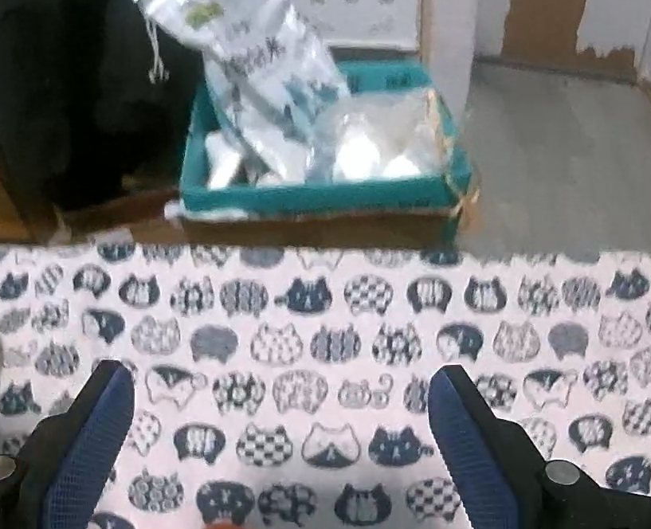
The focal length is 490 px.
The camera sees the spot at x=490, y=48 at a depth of 1.527 m.
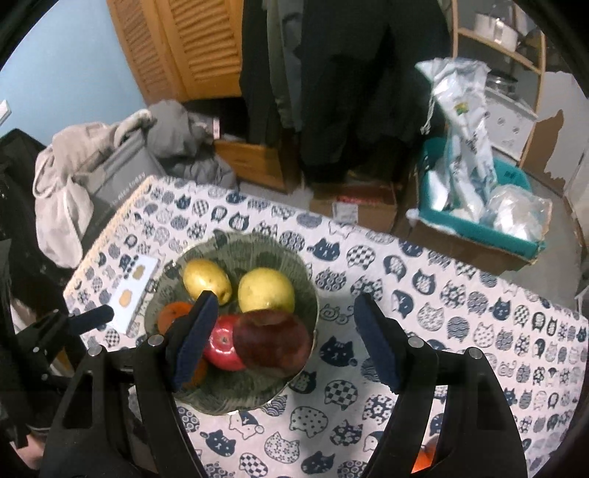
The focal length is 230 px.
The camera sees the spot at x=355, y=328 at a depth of 0.239 m.
